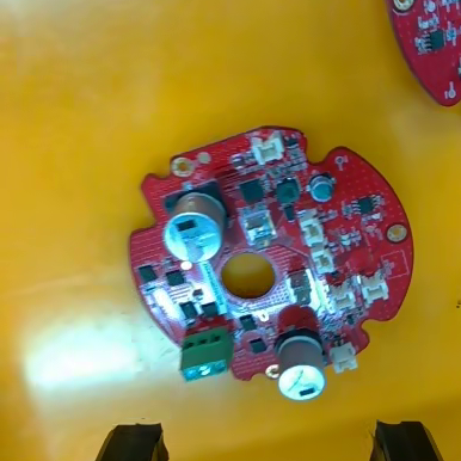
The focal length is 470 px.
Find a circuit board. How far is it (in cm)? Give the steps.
Location: (270, 258)
Endpoints: (134, 232), (407, 289)
Size in the image = √((407 − 134)² + (289 − 232)²) = 279 px
Actual size ≈ 9.2 cm
Distance from the camera = focal length × actual size ÷ size in the image = 470 × 9.2 ÷ 279 = 15.5 cm
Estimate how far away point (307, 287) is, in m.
0.155
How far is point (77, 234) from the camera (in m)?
0.148
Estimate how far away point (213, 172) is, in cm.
13.9
